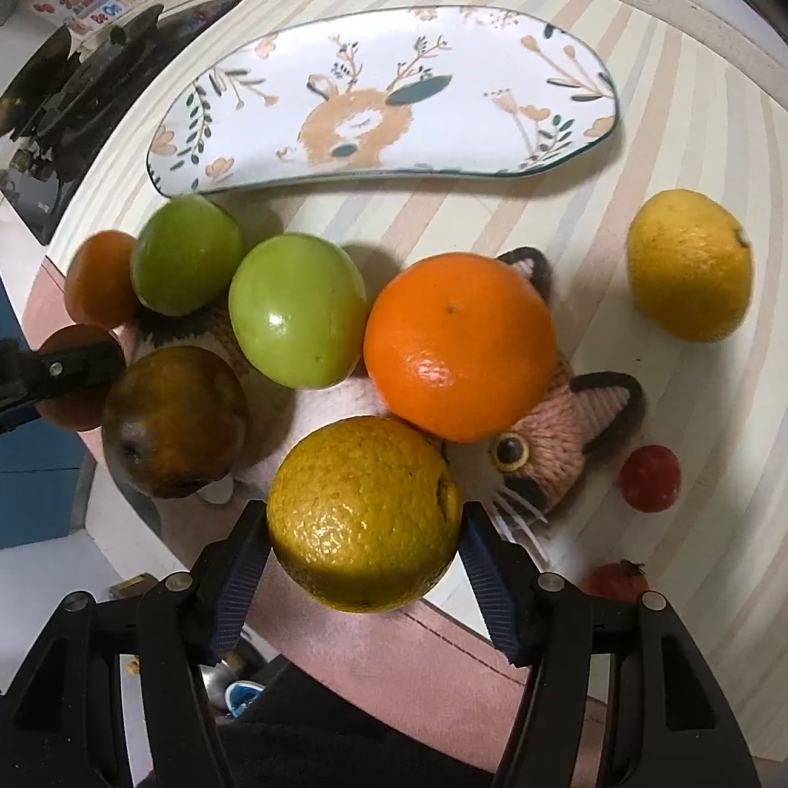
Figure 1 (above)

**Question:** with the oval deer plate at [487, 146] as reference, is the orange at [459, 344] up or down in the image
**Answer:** down

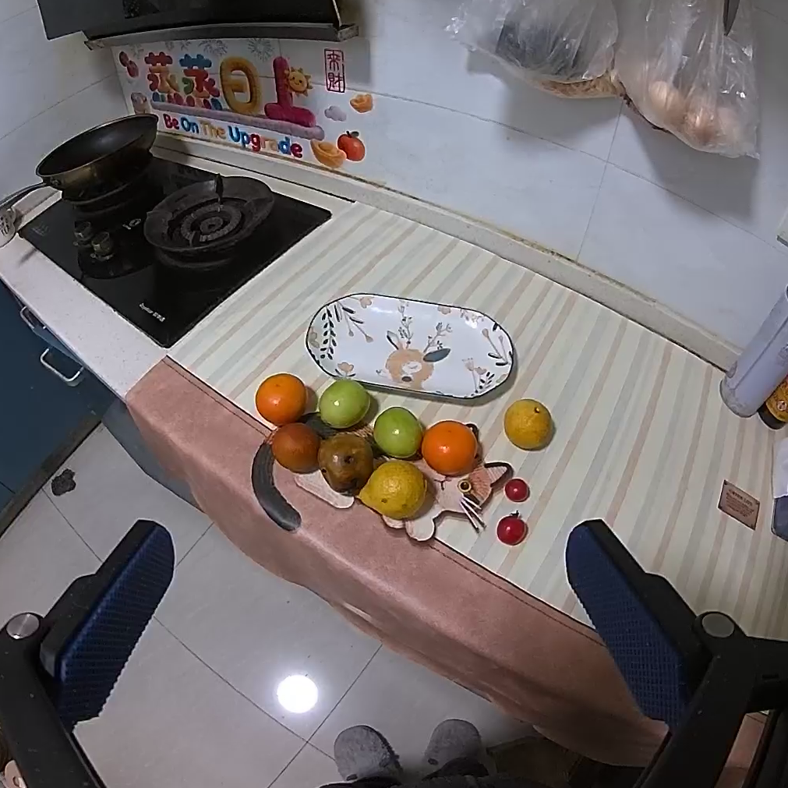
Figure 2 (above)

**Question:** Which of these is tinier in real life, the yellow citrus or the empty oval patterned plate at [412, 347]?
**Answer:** the yellow citrus

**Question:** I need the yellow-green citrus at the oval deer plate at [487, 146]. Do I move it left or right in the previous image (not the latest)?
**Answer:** right

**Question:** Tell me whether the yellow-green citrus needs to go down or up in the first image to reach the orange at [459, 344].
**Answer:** up

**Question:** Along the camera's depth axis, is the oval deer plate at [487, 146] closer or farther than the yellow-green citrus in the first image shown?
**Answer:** farther

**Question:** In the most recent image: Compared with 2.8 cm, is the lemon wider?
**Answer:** yes

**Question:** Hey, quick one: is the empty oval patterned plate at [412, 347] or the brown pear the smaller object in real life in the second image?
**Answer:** the brown pear

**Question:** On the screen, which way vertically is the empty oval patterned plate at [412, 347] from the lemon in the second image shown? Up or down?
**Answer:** up

